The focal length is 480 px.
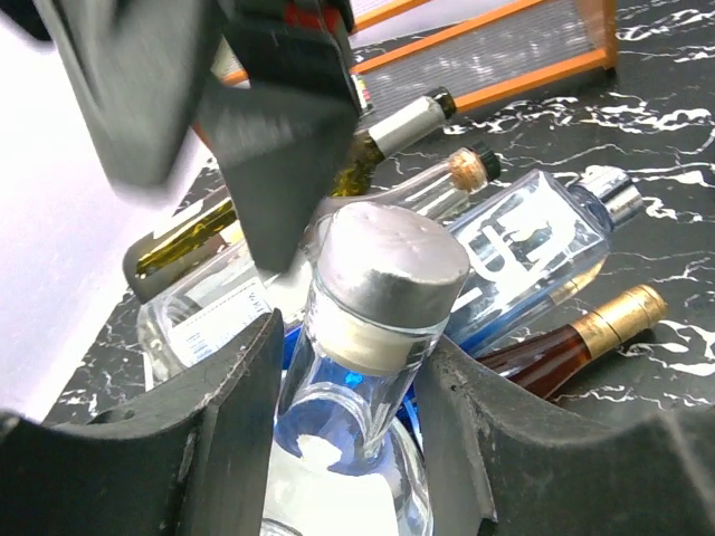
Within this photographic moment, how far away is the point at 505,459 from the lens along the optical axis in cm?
6.0

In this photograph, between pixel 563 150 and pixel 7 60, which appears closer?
pixel 563 150

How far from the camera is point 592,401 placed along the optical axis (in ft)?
1.129

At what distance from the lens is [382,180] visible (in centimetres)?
58.9

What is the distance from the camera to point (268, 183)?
189 mm

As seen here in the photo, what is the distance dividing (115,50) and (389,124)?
0.992ft

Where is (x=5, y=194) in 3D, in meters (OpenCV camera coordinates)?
(-0.441, -0.092, 0.596)

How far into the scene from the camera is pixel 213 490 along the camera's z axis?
0.078m

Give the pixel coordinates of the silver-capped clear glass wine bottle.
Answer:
[392,268]

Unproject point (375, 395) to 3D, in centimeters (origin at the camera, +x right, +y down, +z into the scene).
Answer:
(0.5, 3.2, 12.0)

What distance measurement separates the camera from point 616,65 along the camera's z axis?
0.521 meters

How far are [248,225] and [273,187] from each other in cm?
1.8

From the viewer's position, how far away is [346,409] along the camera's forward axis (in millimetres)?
123

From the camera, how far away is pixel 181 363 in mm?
296

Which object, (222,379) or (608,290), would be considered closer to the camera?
(222,379)

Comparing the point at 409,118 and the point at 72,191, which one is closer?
the point at 409,118

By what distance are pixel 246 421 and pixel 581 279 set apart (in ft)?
0.673

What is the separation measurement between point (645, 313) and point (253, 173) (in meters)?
0.282
